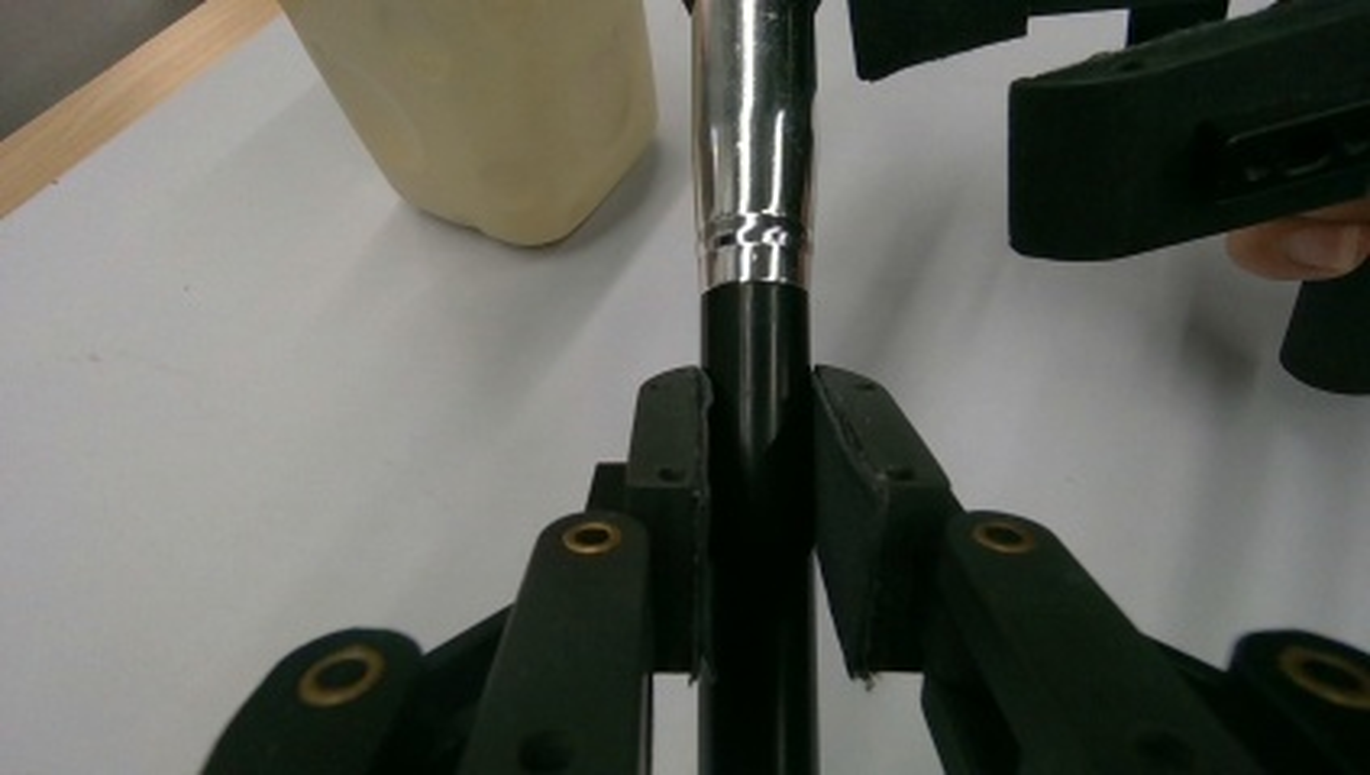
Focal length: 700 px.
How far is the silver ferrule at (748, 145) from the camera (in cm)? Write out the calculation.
Physical size ≈ 1.5 cm
Edges: (696, 145), (812, 145)
Apparent size = 812 - 696 = 116 px
Distance = focal length · physical size / apparent size = 700 · 1.5 / 116 = 9.1 cm
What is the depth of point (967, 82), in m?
0.265
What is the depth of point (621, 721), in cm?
4.9
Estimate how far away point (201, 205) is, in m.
0.270
